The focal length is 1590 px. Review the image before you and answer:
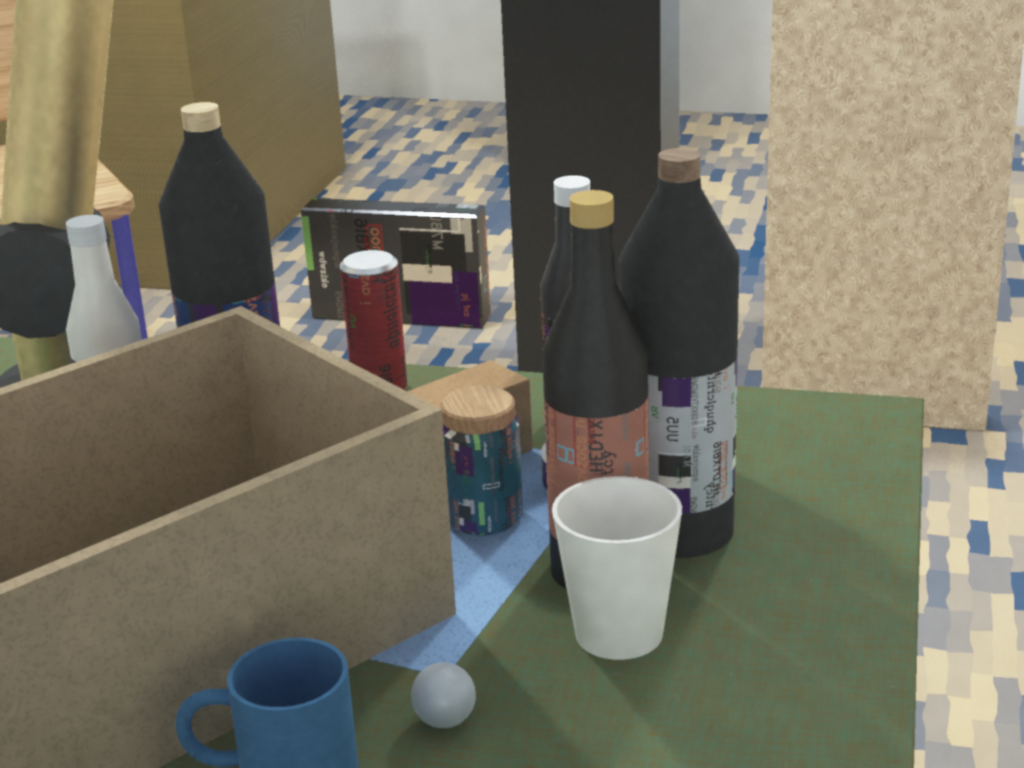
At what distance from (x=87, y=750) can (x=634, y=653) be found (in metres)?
0.374

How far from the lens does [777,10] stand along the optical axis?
242.1 cm

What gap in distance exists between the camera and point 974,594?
2.225 metres

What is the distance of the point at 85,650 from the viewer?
0.970 m

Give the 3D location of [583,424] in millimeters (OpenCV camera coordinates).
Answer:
(51, 29, 1130)

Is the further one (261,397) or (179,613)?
(261,397)

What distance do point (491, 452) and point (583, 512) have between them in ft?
0.409

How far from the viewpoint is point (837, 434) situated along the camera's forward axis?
1402 mm

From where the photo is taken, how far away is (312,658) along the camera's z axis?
1.020 m

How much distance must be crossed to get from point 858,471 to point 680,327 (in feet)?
0.928

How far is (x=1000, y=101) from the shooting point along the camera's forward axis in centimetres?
240.2

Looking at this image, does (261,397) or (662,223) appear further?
(261,397)

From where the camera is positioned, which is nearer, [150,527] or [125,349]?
[150,527]

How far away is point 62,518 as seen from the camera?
1.223 m

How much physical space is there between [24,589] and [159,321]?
2337 millimetres

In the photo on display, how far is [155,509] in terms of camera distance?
4.192 feet

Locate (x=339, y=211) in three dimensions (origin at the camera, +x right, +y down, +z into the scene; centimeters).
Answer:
(-33.2, -33.2, 306.7)
